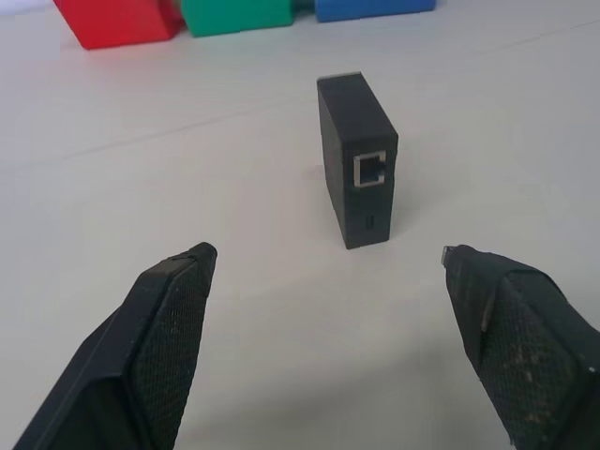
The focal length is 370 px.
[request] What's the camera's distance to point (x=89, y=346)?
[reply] Point (x=89, y=346) has a depth from the camera of 6.1 centimetres.
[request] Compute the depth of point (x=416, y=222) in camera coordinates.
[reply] The image puts point (x=416, y=222) at a depth of 16.8 centimetres.
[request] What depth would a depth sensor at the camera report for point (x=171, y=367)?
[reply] The depth of point (x=171, y=367) is 6.9 centimetres.
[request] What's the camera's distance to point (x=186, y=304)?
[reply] By my estimate, point (x=186, y=304) is 7.8 centimetres from the camera.
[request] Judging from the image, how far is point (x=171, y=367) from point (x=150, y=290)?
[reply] The distance from point (x=171, y=367) to point (x=150, y=290) is 1.5 centimetres.
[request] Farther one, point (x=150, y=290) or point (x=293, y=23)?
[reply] Checking point (x=150, y=290) against point (x=293, y=23), the farther from the camera turns out to be point (x=293, y=23).
